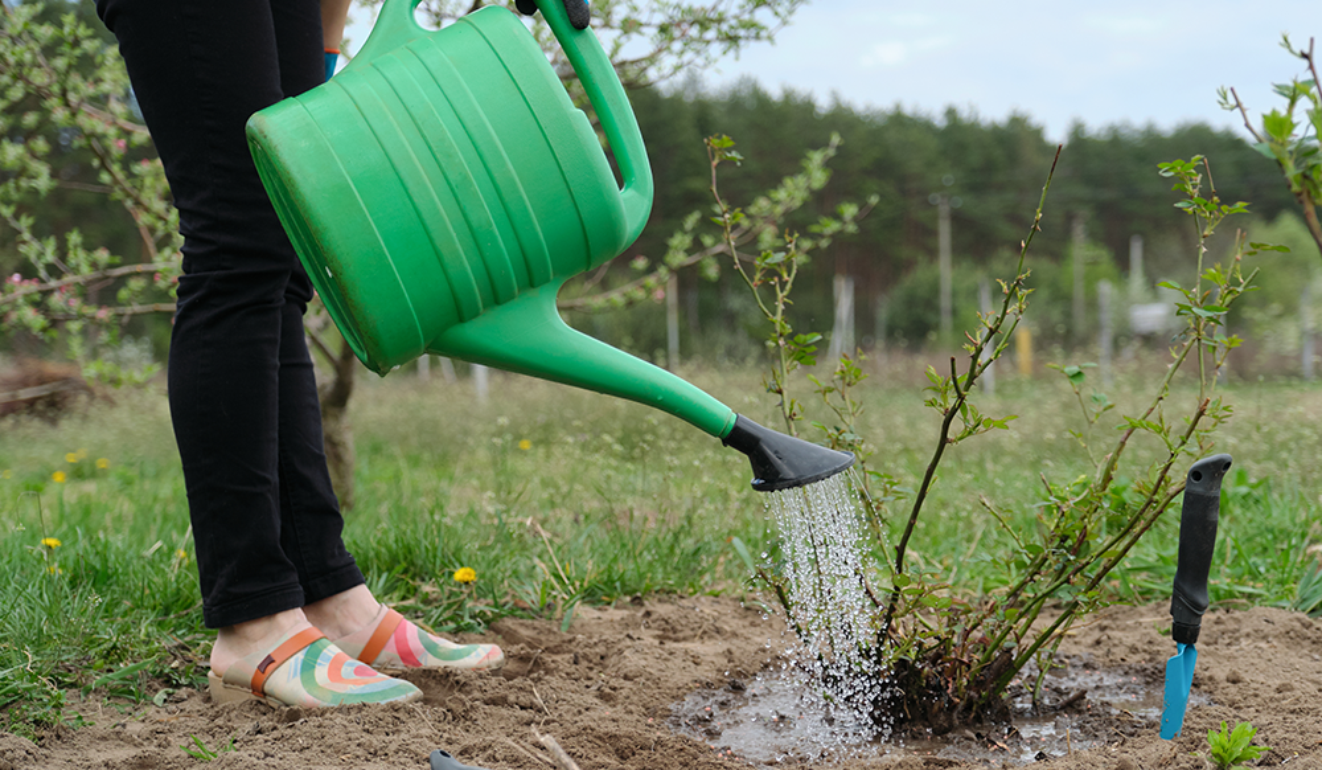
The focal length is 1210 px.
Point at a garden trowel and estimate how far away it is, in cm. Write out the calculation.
Location: (1190, 582)
Endpoints: (1169, 738), (1208, 458)
Apparent size = √((1208 − 1169)² + (738 − 458)²) = 283 px
True size ≈ 28.6 cm
Distance = focal length × true size / apparent size = 1210 × 28.6 / 283 = 122.3 cm
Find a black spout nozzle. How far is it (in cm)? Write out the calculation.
Location: (783, 457)
Endpoints: (721, 439), (848, 467)
Apparent size = √((848 − 721)² + (467 − 439)²) = 130 px
True size ≈ 13.2 cm
Distance = focal length × true size / apparent size = 1210 × 13.2 / 130 = 122.9 cm
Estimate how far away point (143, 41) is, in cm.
134.6
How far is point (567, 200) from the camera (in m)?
1.21
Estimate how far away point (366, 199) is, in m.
1.15
